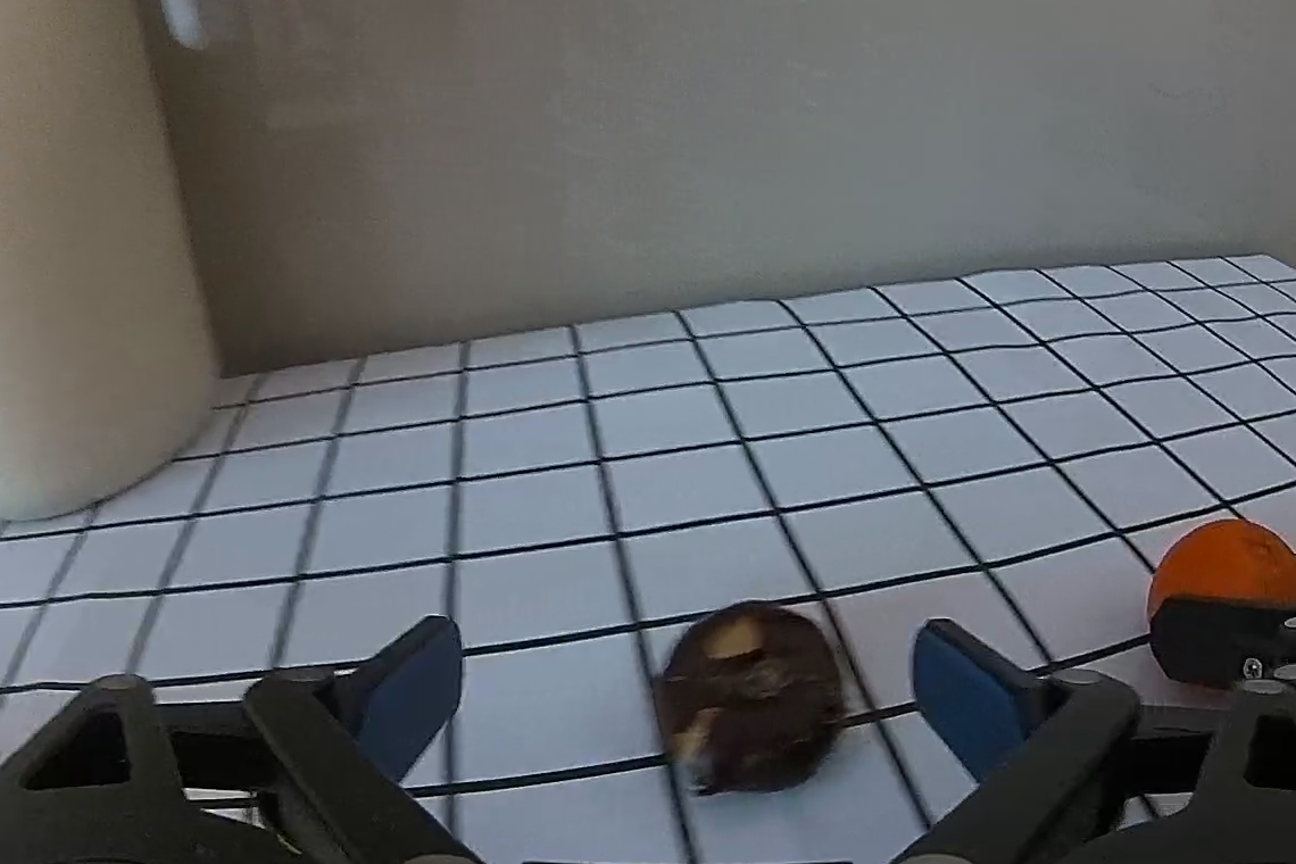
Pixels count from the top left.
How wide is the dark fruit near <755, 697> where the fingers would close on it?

about 38 mm

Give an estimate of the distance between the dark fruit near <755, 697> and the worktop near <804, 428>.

about 143 mm

